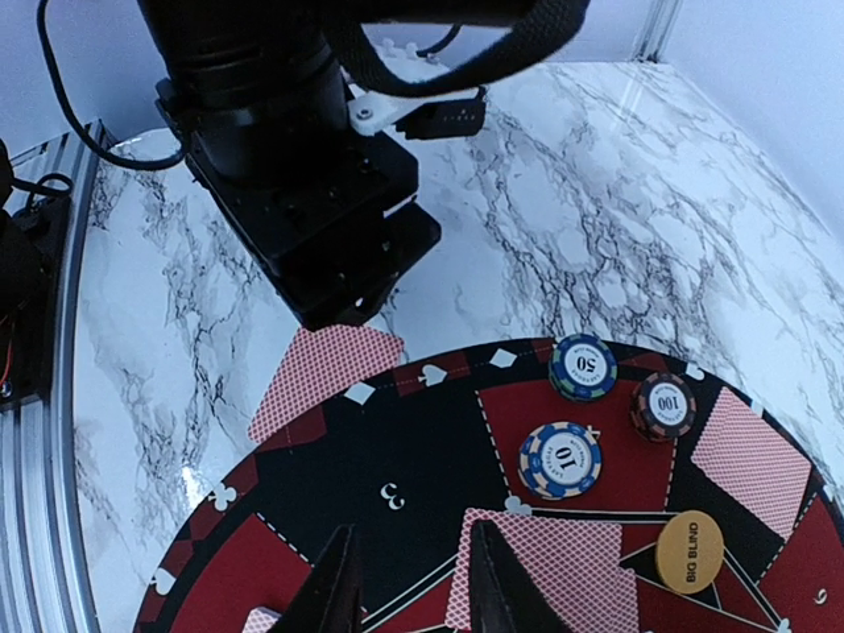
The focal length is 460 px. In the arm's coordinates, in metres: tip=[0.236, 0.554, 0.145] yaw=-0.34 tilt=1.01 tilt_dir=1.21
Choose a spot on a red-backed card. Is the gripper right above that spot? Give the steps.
Red-backed card: at (330, 359)
Spot straight below the gripper: (404, 557)
Gap right in the image ≈ -0.042 m
Gap up in the image ≈ 0.110 m
Image right, in the arm's axes = (cos(yaw), sin(yaw)) = (cos(-0.34), sin(-0.34)) = (0.943, -0.333)
Image up, in the arm's axes = (-sin(yaw), cos(yaw)) = (0.333, 0.943)
Move = gap right × image right + gap up × image up = -0.042 × (0.943, -0.333) + 0.110 × (0.333, 0.943) = (-0.003, 0.118) m
Target = tip + move = (0.236, 0.554) + (-0.003, 0.118) = (0.233, 0.672) m
Length of the move = √((-0.003)² + 0.118²) = 0.118 m
Lined up (within 0.02 m)? 0.118 ≥ 0.02, so no
